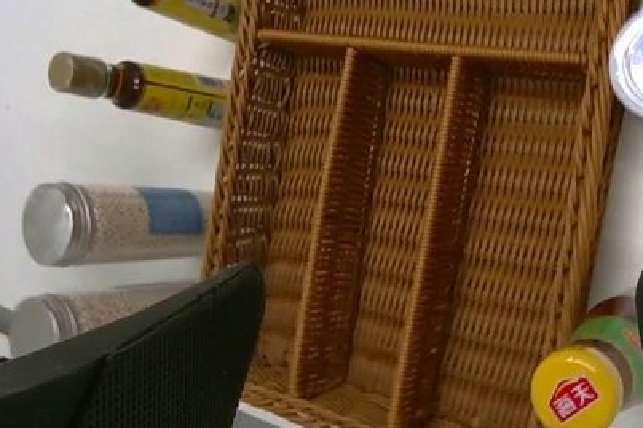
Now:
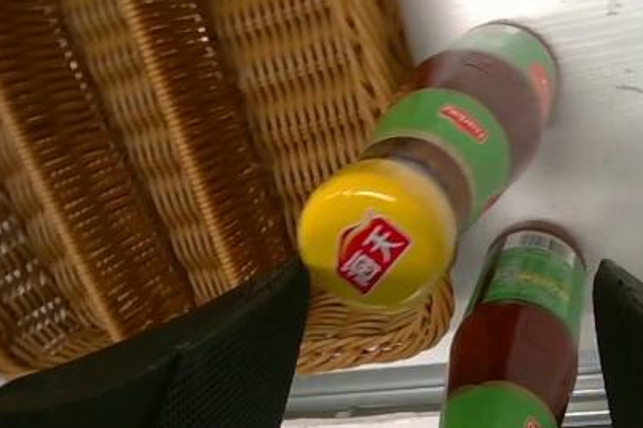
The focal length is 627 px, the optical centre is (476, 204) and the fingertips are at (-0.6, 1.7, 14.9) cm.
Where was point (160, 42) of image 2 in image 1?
[440, 201]
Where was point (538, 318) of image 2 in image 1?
out of view
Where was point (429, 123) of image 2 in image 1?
[615, 337]
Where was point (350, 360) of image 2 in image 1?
out of view
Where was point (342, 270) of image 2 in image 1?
[553, 404]
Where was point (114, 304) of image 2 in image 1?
[305, 351]
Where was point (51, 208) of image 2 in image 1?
[310, 269]
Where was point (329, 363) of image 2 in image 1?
out of view
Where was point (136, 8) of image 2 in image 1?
[439, 173]
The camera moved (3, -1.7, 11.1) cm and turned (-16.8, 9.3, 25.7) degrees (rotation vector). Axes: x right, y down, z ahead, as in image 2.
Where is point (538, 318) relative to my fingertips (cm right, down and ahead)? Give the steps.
Same point in image 1: out of view, so can't triangulate
Estimated depth ≈ 25.1 cm
Right of the camera = (x - centre x) × depth / focal length = (538 - 476) × 25.1 / 627 = 2.5 cm
Down from the camera = (y - centre y) × depth / focal length = (318 - 204) × 25.1 / 627 = 4.6 cm
Offset = (right, down, depth) - fingertips = (2.5, 4.6, 25.1) - (-0.6, 1.7, 14.9) = (3.1, 2.9, 10.2) cm
If I closed now, would that point be between the fingertips? no
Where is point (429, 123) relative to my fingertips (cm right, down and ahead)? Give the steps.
Same point in image 1: (615, 337)
Lens distortion: small
With the camera's turn undone = (615, 337) rotated by (16.8, -9.3, -25.7) degrees = (515, 107)
Parallax in x = 515 - 429 = 86 px
Pixels from centre = 515 - 476 = 39 px
Depth = (focal length × move right - pixels from centre × move ahead) / parallax = (627 × 3 - 39 × 11.1) / 86 = (1881 - 432.9) / 86 = 1448.1 / 86 = 16.8 cm
Right of the camera = (x - centre x) × depth / focal length = (429 - 476) × 16.8 / 627 = -1.3 cm
Down from the camera = (y - centre y) × depth / focal length = (123 - 204) × 16.8 / 627 = -2.2 cm
Offset = (right, down, depth) - fingertips = (-1.3, -2.2, 16.8) - (-0.6, 1.7, 14.9) = (-0.7, -3.9, 1.9) cm
If I closed now, would that point be between the fingertips? no
